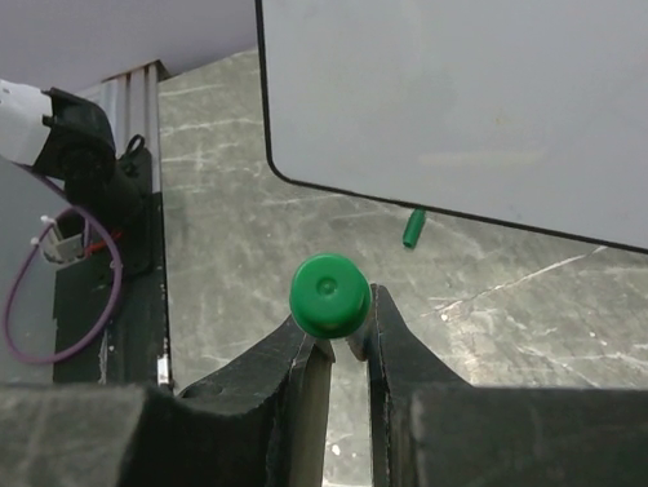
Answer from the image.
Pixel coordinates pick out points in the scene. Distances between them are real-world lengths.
Prompt: What is the distance between pixel (464,5) and pixel (93,330), measured point to point?
Response: 45.3 cm

Prompt: Where along the depth axis is pixel (377,9), counting from the camera?
Response: 39.4 cm

Prompt: Work out which of pixel (464,5) and pixel (205,353) is closer to the camera.
Response: Pixel (464,5)

Prompt: Could you estimate how far pixel (56,101) is from the camera?
Response: 51.1 cm

Prompt: I'd like to know which is nearer the camera: pixel (621,359) or pixel (93,330).
Response: Pixel (621,359)

Prompt: Find the distance between pixel (531,150) and the camera.
Response: 40.7 cm

Prompt: Judging from the image, how far is pixel (531,150) from pixel (377,9)?
Response: 16.9 cm

